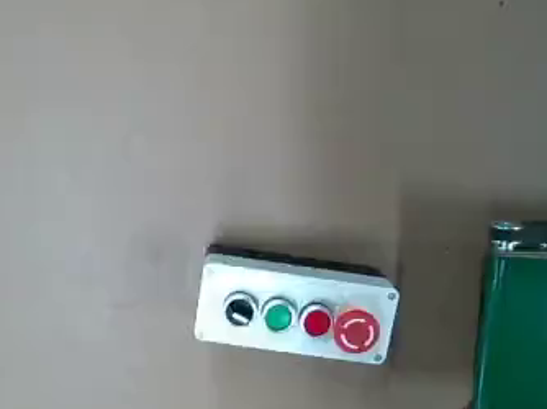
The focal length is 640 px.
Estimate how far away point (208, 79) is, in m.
0.570
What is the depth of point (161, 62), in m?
0.567
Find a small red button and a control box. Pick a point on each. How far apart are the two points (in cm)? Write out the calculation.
Small red button: at (356, 326), depth ≈ 53.9 cm
Control box: at (264, 301), depth ≈ 54.9 cm
Difference across the image ≈ 8.0 cm
Depth difference = 54.9 - 53.9 = 1.0 cm
Total distance = √(difference across the image² + depth difference²) = √(8.0² + 1.0²) = 8.1 cm
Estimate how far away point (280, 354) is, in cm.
62.9
